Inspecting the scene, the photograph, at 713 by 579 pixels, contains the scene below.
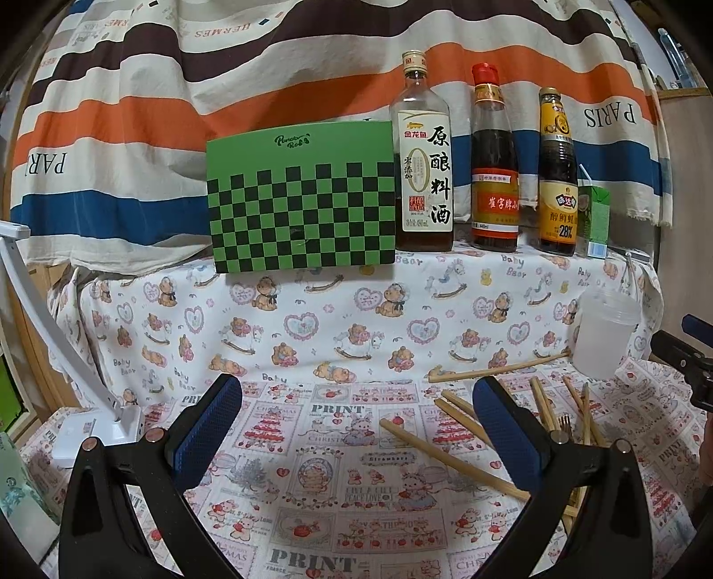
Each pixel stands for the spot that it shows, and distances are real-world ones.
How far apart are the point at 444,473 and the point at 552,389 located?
187 millimetres

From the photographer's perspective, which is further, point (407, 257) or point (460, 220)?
point (460, 220)

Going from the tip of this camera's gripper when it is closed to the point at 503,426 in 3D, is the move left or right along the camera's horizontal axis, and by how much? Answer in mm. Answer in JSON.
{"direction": "right", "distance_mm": 52}

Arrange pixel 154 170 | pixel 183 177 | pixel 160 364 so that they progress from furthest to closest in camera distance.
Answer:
pixel 160 364, pixel 183 177, pixel 154 170

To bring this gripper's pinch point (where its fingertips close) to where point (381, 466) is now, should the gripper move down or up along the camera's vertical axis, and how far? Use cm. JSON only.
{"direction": "down", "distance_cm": 10.3}

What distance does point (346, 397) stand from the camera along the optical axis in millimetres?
285

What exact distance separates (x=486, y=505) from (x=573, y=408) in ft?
0.55

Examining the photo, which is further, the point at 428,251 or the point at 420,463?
the point at 428,251

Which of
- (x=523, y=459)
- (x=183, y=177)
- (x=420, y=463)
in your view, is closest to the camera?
(x=523, y=459)

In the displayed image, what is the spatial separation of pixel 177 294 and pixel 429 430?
30.9cm

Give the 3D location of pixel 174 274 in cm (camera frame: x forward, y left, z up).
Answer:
(26.8, 20.9, 2.7)

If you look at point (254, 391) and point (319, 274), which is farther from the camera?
point (254, 391)

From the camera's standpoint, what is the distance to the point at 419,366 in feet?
1.02

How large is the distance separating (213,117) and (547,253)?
0.47 m

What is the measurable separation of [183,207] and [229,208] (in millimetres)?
114

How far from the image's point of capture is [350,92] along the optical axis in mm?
301

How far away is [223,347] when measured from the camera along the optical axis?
29.2 centimetres

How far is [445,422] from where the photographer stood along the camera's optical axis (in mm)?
237

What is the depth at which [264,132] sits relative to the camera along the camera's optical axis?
20.1 centimetres

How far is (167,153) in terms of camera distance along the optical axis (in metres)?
0.24

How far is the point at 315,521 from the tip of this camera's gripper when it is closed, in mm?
123

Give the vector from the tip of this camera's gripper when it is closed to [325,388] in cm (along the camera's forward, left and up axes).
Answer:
(17.1, 3.3, -7.0)

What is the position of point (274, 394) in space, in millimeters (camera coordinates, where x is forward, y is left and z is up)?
(288, 91, -111)

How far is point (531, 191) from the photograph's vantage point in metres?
0.30

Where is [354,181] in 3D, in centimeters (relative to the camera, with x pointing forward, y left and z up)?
(22.1, 0.0, 10.0)

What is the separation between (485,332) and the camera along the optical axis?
11.73 inches

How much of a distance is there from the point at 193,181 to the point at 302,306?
216 millimetres
